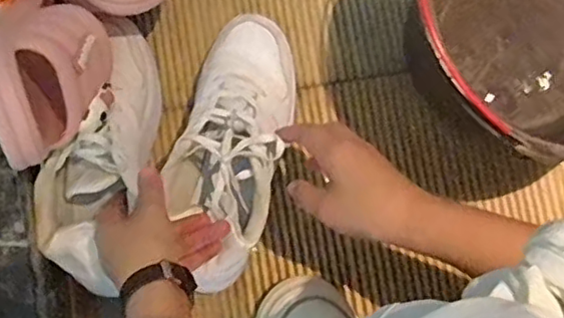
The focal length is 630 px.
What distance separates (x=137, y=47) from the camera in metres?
0.610

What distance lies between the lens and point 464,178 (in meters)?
0.656

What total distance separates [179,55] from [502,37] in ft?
1.090

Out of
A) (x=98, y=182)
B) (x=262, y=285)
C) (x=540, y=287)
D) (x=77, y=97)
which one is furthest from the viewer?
(x=262, y=285)

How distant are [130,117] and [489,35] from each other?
1.212ft

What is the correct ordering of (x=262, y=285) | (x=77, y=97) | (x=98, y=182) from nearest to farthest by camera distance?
1. (x=77, y=97)
2. (x=98, y=182)
3. (x=262, y=285)

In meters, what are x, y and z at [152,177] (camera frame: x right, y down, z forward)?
(-0.110, 0.015, 0.530)

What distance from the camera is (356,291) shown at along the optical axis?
63.3cm

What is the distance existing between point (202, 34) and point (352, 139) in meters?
0.247

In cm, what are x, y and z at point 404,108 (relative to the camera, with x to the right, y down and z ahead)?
(12.9, -5.3, 66.6)

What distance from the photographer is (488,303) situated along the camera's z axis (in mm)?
247

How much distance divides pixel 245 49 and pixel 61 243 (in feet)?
0.806

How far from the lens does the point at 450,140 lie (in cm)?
66.2

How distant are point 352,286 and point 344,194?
200 millimetres

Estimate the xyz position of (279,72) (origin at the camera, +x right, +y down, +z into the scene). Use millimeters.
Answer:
(-2, -82, 601)

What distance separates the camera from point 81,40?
49.1cm

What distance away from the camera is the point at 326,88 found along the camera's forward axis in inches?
26.04

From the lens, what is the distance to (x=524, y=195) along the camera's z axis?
64.6 centimetres

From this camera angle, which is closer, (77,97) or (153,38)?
(77,97)

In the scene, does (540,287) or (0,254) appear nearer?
(540,287)

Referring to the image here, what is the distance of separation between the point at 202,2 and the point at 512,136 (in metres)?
0.355

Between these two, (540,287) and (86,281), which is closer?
(540,287)

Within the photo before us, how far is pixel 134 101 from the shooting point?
586 millimetres
